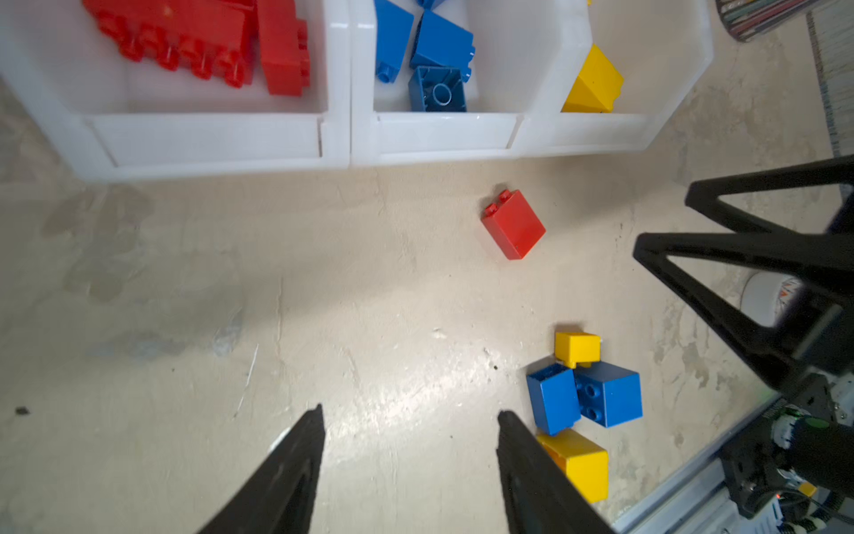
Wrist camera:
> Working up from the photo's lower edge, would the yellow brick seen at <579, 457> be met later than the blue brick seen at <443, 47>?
no
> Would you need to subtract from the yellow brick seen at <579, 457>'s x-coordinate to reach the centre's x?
yes
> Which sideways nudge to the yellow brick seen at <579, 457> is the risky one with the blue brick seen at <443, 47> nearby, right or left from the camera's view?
left
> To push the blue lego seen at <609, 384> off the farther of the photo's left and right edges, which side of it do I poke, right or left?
right
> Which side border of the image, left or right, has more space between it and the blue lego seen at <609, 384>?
left
